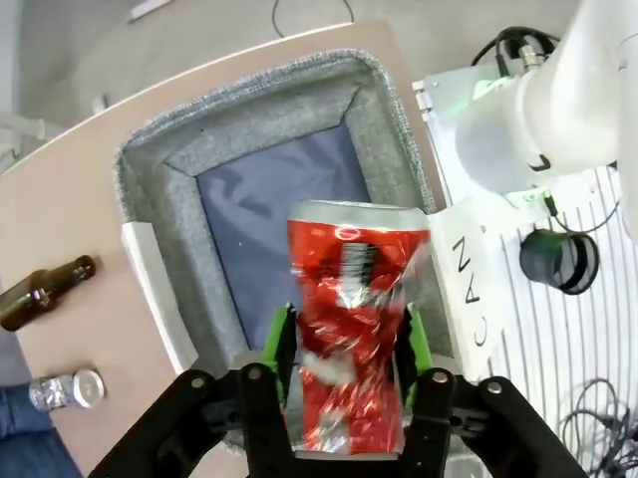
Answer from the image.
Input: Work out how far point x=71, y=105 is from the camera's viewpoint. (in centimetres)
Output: 128.9
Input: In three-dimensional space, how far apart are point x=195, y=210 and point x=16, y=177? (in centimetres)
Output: 30.5
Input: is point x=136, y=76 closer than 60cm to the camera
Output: no
